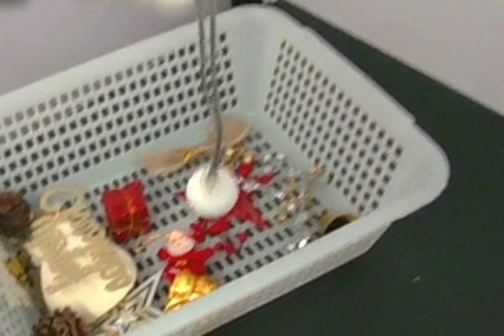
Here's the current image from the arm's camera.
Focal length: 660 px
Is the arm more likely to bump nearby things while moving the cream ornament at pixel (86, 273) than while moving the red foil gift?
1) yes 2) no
1) yes
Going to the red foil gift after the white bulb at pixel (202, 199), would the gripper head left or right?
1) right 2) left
2) left
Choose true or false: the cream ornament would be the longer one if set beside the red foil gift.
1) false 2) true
2) true
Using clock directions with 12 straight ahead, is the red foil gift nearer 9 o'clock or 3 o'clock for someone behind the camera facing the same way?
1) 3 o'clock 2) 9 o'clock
2) 9 o'clock
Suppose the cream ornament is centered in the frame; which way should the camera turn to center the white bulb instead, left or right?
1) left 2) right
2) right
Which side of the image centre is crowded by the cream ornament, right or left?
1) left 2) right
1) left
